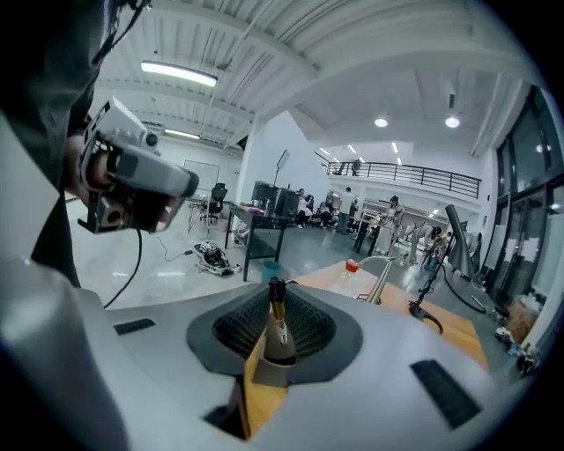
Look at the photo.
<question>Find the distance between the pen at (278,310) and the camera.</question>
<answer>0.3 feet.</answer>
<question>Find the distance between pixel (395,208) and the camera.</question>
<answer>9.0 feet.</answer>
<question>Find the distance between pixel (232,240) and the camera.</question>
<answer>8.9 feet.</answer>
